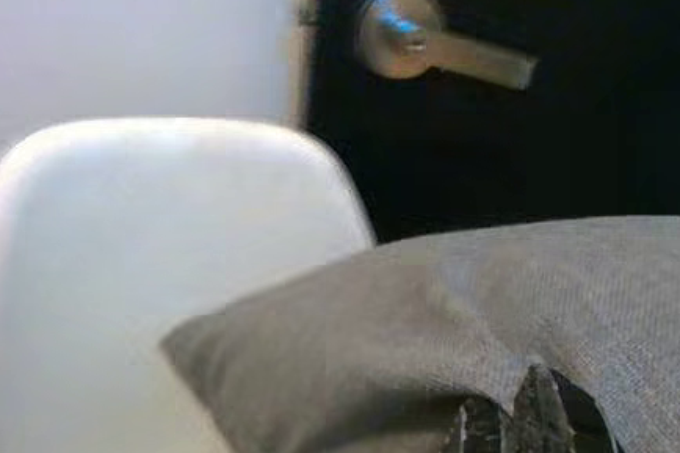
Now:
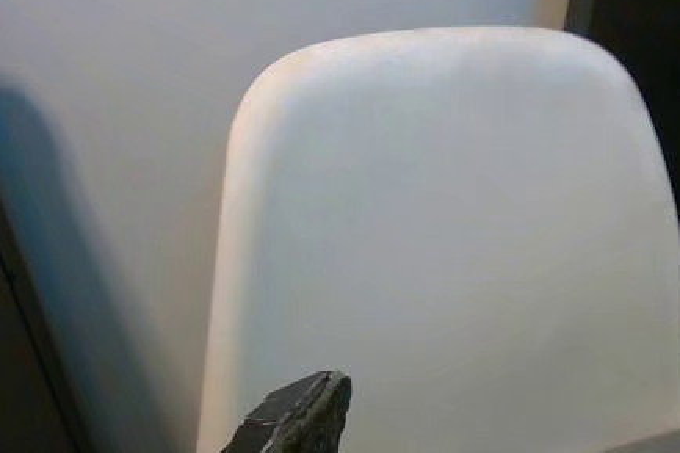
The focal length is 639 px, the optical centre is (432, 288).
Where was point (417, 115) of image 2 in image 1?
[160, 180]
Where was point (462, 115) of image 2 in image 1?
[198, 181]
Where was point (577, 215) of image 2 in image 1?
[297, 258]
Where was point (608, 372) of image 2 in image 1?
hidden
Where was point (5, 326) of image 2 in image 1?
out of view
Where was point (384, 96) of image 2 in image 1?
[132, 165]
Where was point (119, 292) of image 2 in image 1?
out of view
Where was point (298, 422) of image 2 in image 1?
on the gripper
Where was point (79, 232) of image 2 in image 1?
out of view
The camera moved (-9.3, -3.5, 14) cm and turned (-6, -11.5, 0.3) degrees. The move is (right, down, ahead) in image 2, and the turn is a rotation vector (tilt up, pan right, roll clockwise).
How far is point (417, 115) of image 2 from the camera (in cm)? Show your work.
Same point in image 1: (160, 180)
Lens distortion: small
With the camera's turn undone = (160, 180) rotated by (6, 11.5, -0.3) degrees = (296, 120)
Parallax in x = 296 - 417 = -121 px
Pixels from centre = 296 - 432 = -136 px
Depth = (focal length * move right - pixels from centre * move ahead) / parallax = (639 * (-9.3) - (-136) * 14) / (-121) = (-5942.7 - (-1904)) / (-121) = -4038.7 / (-121) = 33.4 cm
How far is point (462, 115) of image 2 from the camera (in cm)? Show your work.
Same point in image 1: (198, 181)
Lens distortion: small
With the camera's turn undone = (198, 181) rotated by (6, 11.5, -0.3) degrees = (331, 119)
Parallax in x = 331 - 462 = -131 px
Pixels from centre = 331 - 432 = -101 px
Depth = (focal length * move right - pixels from centre * move ahead) / parallax = (639 * (-9.3) - (-101) * 14) / (-131) = (-5942.7 - (-1414)) / (-131) = -4528.7 / (-131) = 34.6 cm
